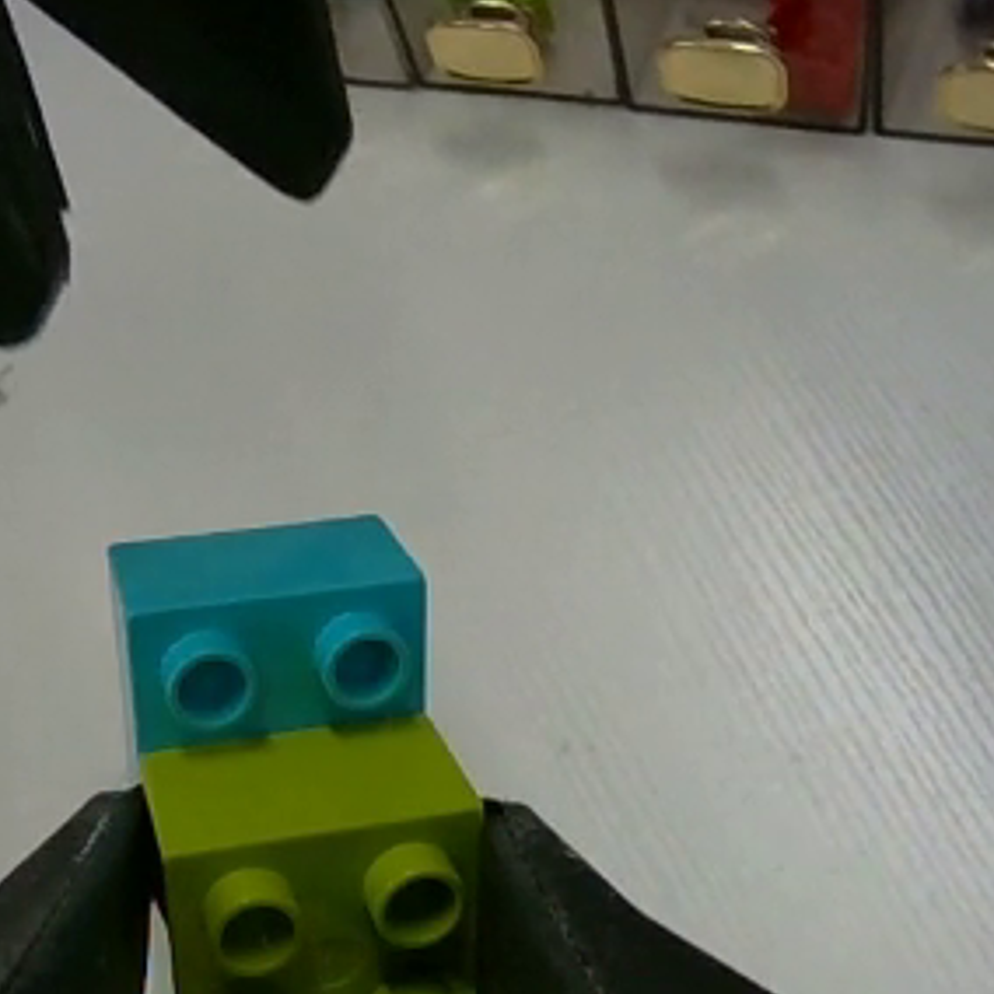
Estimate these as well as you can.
Tell me which way the lime brick @ (316,852) should move sideways to be centred in the frame.
right

Hey, quick question: would the cyan lego @ (257,631) be too wide for the gripper if the fingers open to 0.02 meters?
yes

Given the location of the cyan lego @ (257,631), what camera-frame translation (left/right, up/down, forward/back) would bring the lime brick @ (316,852) to it?
left 0.006 meters, up 0.021 meters, forward 0.010 meters

